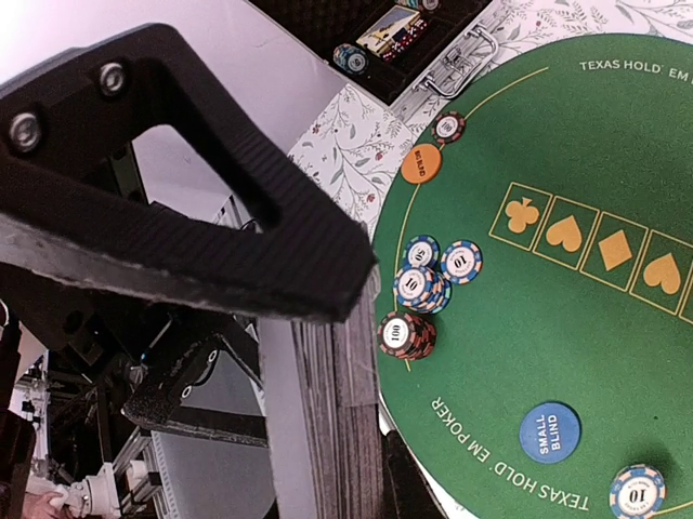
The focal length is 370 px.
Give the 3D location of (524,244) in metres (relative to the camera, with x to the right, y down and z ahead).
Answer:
(0.151, -0.011, 0.291)

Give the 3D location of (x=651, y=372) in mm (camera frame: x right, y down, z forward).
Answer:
(219, 83, 195)

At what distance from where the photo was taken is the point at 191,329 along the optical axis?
14.6 centimetres

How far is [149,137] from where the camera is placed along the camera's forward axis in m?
0.52

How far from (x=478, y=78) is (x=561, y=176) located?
16.6cm

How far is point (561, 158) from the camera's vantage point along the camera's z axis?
11.27 inches

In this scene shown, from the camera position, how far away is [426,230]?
362 millimetres

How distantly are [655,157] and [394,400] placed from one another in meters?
0.32

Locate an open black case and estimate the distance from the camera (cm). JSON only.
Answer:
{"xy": [401, 44], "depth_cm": 44.6}

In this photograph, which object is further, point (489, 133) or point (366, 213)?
point (366, 213)

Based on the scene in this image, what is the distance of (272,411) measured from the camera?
6.0cm

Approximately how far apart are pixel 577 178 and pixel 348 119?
327 mm

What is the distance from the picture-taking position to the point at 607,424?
205 mm

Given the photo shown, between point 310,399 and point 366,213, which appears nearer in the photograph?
point 310,399

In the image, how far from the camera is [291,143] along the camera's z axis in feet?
2.09

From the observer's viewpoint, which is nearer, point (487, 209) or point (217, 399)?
point (487, 209)

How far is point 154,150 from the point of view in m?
0.53

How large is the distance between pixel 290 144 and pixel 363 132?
0.694ft
